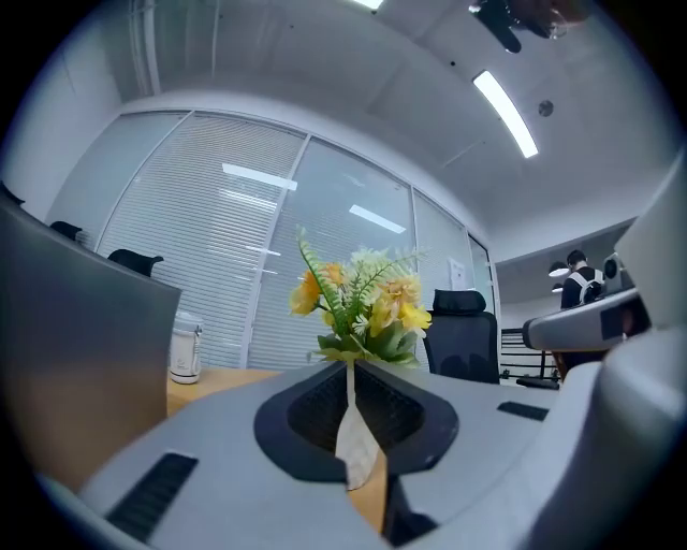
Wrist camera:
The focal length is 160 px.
[request] Depth to the surface at (239, 330), please. Reply in plain English.
[reply] In camera coordinates, the surface at (239, 330) has a depth of 25.7 inches.
[request] Could you tell me how far apart the surface at (339, 165) and the surface at (383, 155) really are? Reply in plain English.
[reply] Between the surface at (339, 165) and the surface at (383, 155), the distance is 24.5 inches.
[request] how far is the surface at (239, 330) from the surface at (272, 326) in real life
Reply in plain English.
[reply] The segment joining the surface at (272, 326) and the surface at (239, 330) has a length of 6.0 inches.
[request] How far from the camera would you say the surface at (344, 150) is? Reply in plain English.
[reply] From where the picture was taken, the surface at (344, 150) is about 46.0 inches away.
[request] Which sits further from the lens, the surface at (272, 326) or the surface at (339, 165)? Reply in plain English.
[reply] Of the surface at (339, 165) and the surface at (272, 326), the one sitting further away is the surface at (339, 165).
[request] Compute the depth of the surface at (309, 213) in camera coordinates. Reply in plain English.
[reply] The surface at (309, 213) lies at roughly 36.5 inches from the camera.
